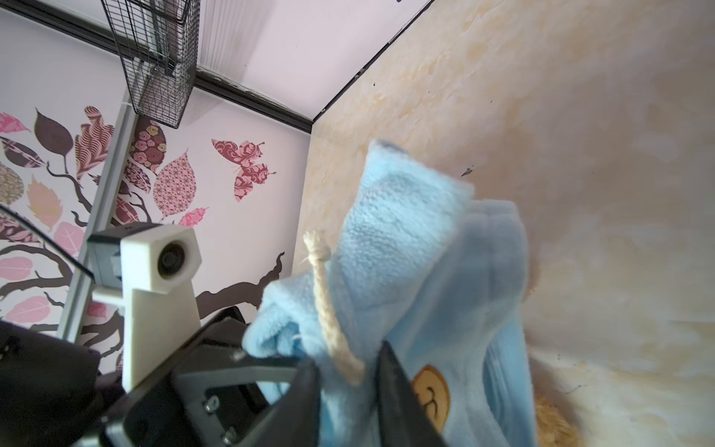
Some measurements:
[request] What's the distance from my viewpoint to the surface at (546,157)?
A. 23 centimetres
B. 12 centimetres
[reply] A
[request] Which of the surface at (134,149) and the surface at (236,364) is at the front, depth-wise?
A. the surface at (236,364)
B. the surface at (134,149)
[reply] A
[request] In this picture, how far from the camera is the surface at (165,228)?
A. 33 centimetres
B. 71 centimetres
C. 15 centimetres
D. 155 centimetres
[reply] C
[request] In this picture, how far from the camera is the surface at (378,228)?
A. 15 centimetres
B. 5 centimetres
C. 27 centimetres
D. 9 centimetres
[reply] D
